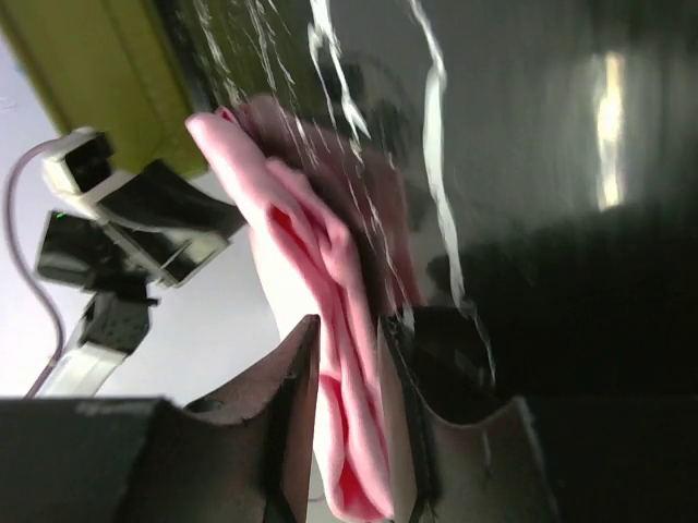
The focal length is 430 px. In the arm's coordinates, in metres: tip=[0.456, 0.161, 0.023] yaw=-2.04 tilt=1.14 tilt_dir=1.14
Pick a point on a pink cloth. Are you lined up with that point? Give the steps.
Pink cloth: at (303, 250)
Spot straight below the gripper: (384, 307)
Error right in the picture ≈ -0.035 m
Error up in the picture ≈ 0.002 m
Picture right, in the arm's axes = (cos(yaw), sin(yaw)) = (cos(-2.04), sin(-2.04)) = (-0.452, -0.892)
Picture up, in the arm's axes = (-sin(yaw), cos(yaw)) = (0.892, -0.452)
Move = error right × picture right + error up × picture up = -0.035 × (-0.452, -0.892) + 0.002 × (0.892, -0.452) = (0.018, 0.030) m
New position = tip + move = (0.456, 0.161) + (0.018, 0.030) = (0.474, 0.191) m
Length of the move = √(0.018² + 0.030²) = 0.035 m
Lined up (within 0.02 m)? 0.035 ≥ 0.02, so no
